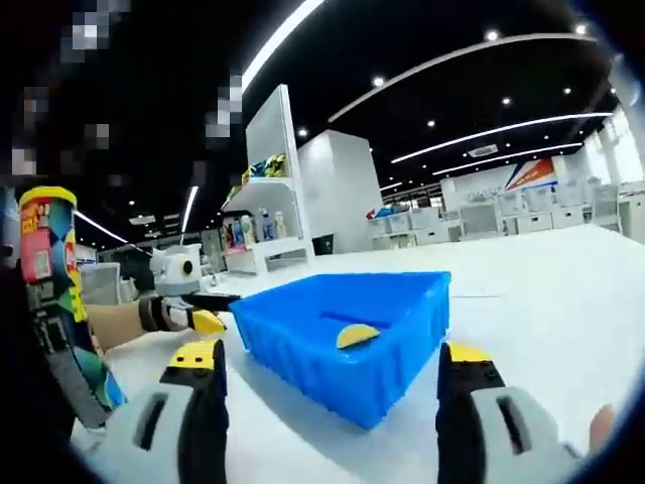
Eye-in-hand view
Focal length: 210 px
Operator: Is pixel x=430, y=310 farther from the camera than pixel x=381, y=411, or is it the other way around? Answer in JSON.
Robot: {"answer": "pixel x=430, y=310"}
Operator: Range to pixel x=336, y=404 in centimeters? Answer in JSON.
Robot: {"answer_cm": 12.3}
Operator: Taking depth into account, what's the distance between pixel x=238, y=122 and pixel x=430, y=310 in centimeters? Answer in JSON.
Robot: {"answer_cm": 350.7}
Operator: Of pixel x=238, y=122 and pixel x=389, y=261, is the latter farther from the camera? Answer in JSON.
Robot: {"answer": false}
